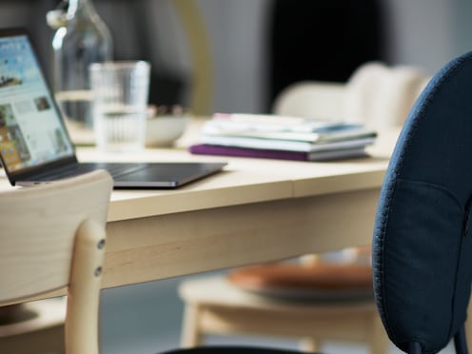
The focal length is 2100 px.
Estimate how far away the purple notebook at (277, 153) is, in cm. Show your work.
Edges: (189, 152), (365, 154)
Real size ≈ 27.2 cm
Size in pixels = √((365 - 189)² + (154 - 152)²) = 176 px
Depth = focal length × real size / size in pixels = 2100 × 27.2 / 176 = 324.5 cm
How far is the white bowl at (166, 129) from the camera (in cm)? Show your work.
Edges: (146, 129), (185, 129)
Real size ≈ 6.5 cm
Size in pixels = 185 - 146 = 39 px
Depth = focal length × real size / size in pixels = 2100 × 6.5 / 39 = 350.0 cm
